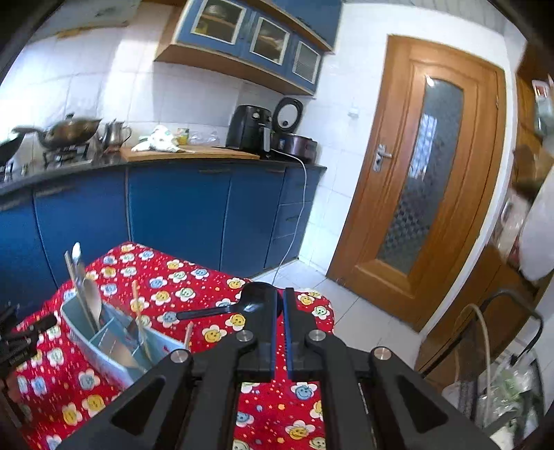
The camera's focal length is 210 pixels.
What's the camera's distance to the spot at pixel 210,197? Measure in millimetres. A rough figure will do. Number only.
885
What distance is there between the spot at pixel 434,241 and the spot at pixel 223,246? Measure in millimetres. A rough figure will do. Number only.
1232
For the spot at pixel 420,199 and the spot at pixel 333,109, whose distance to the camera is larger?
spot at pixel 333,109
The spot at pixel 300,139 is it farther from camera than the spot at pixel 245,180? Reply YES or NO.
YES.
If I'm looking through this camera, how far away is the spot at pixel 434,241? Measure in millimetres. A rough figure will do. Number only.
1035
